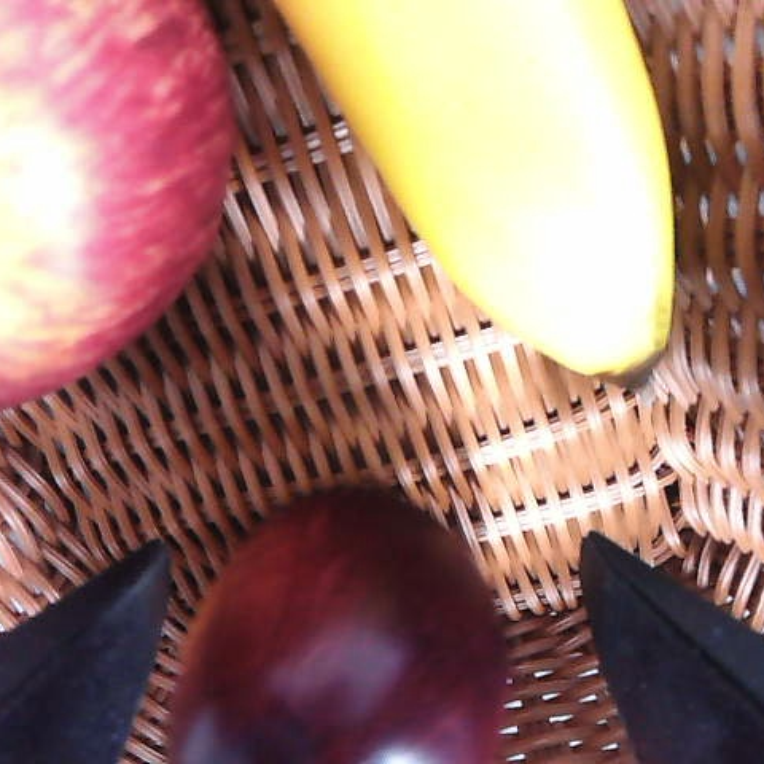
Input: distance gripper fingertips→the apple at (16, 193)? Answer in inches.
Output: 3.1 inches from the fingertips.
